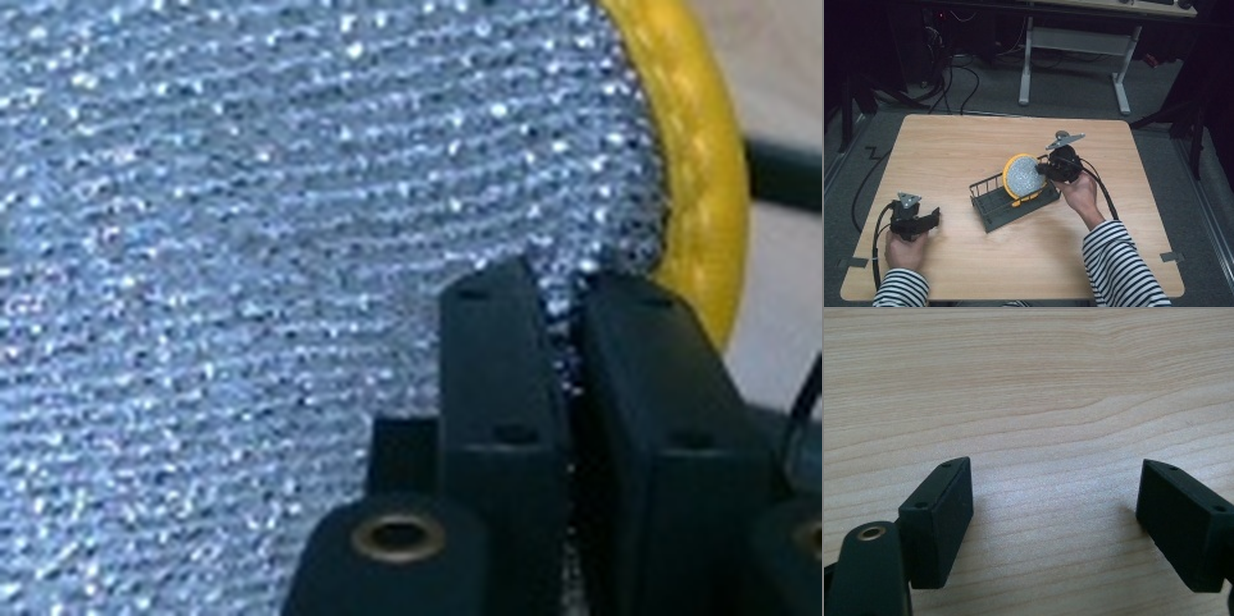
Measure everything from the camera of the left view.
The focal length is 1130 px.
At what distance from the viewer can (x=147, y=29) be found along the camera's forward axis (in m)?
0.109

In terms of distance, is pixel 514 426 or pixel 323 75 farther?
pixel 323 75

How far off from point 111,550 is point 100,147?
45 millimetres

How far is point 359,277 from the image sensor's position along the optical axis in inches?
4.52

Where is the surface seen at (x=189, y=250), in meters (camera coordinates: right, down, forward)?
(-0.023, -0.006, 0.117)

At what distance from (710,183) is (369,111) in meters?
0.034

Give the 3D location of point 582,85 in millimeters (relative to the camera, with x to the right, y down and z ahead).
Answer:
(16, -21, 105)

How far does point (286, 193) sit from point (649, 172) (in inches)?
1.41

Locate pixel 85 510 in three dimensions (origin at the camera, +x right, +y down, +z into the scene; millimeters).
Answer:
(-36, 22, 126)

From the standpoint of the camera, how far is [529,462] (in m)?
0.077

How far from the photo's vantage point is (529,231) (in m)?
0.111

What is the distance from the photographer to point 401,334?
116mm

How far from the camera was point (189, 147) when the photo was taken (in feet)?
0.371

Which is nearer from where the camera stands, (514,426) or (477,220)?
(514,426)

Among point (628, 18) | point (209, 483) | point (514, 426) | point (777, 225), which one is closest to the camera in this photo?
point (514, 426)

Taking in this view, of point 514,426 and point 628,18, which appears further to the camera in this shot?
point 628,18

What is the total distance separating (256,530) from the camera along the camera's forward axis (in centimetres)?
12.3

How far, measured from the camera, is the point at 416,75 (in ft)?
0.350

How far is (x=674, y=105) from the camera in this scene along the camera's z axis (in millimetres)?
105

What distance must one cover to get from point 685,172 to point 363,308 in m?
0.035

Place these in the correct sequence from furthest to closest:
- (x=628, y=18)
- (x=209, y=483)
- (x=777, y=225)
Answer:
(x=777, y=225) > (x=209, y=483) > (x=628, y=18)
